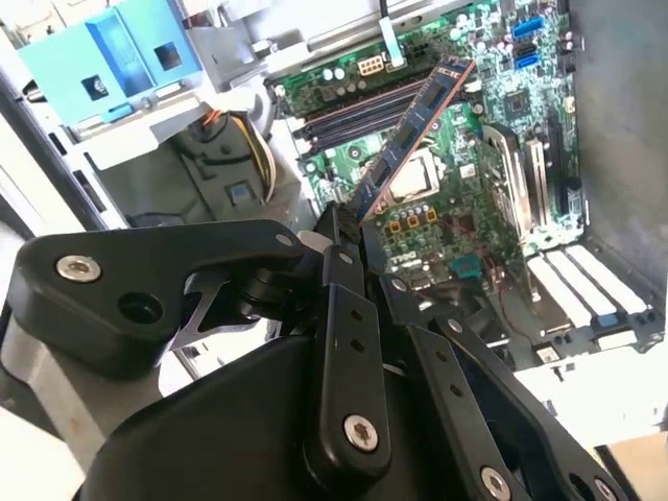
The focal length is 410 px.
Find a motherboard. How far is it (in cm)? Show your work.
Location: (485, 195)
Endpoints: (412, 29), (508, 271)
Span in the image = √((508 - 412)² + (271 - 29)²) = 260 px
Real span ≈ 24.4 cm
Depth = focal length · real span / span in the image = 410 · 24.4 / 260 = 38.5 cm
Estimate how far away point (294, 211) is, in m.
0.341
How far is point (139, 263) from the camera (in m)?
0.076
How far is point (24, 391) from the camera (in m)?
0.072
